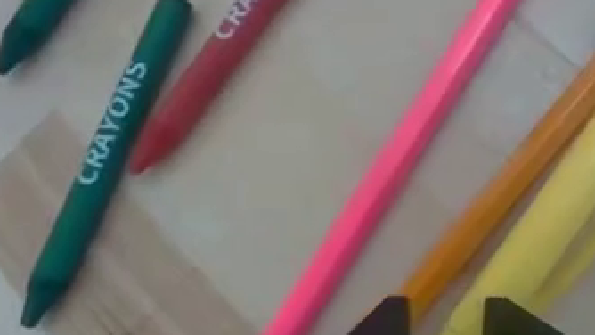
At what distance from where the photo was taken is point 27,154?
0.533ft

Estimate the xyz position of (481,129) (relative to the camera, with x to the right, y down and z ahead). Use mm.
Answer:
(41, -9, 126)

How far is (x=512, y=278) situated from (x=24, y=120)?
130 mm

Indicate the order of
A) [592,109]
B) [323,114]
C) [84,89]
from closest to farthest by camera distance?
[592,109] → [323,114] → [84,89]

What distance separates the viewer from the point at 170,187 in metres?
0.147

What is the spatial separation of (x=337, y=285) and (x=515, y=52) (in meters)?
0.066

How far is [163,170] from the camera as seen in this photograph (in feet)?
0.488

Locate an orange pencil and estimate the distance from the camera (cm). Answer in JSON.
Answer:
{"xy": [524, 171], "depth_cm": 11.8}

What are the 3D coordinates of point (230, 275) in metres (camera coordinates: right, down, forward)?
(-0.015, 0.025, 0.138)

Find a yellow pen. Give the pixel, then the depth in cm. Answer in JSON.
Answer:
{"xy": [570, 225], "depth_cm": 10.9}

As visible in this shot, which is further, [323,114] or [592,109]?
[323,114]

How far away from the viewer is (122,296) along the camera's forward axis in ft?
0.478

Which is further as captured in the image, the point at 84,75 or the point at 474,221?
the point at 84,75

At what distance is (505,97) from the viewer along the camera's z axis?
0.125 meters

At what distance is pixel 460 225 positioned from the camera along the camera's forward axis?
0.121 metres

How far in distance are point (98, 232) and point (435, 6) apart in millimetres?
98

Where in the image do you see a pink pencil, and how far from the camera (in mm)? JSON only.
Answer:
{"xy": [407, 143], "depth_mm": 128}

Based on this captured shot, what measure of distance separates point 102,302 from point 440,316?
0.269 feet

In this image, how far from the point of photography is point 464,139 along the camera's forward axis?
127 millimetres

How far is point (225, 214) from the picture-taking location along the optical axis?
141mm

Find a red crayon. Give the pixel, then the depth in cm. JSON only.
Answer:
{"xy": [248, 11], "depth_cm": 14.6}
